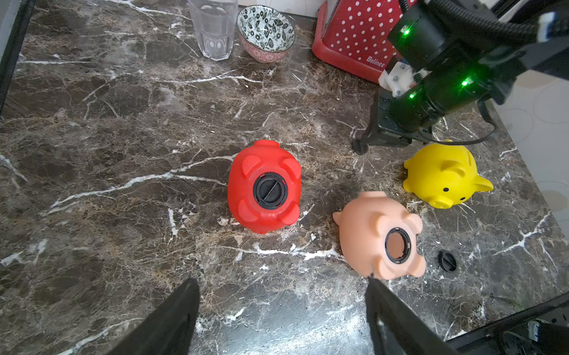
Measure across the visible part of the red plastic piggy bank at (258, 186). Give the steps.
True size ≈ 9.4 cm
Opposite edges: (228, 186), (300, 187)
Size in the image = √((300 - 228)² + (187 - 186)²) = 72 px
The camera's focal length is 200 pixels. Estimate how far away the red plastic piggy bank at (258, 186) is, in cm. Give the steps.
Distance from the camera = focal length · true size / size in the image = 200 · 9.4 / 72 = 26.1 cm
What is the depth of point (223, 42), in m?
0.382
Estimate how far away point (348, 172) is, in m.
0.399
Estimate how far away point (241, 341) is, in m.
0.269
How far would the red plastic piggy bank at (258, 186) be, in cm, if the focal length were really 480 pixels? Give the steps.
Distance from the camera = focal length · true size / size in the image = 480 · 9.4 / 72 = 62.7 cm
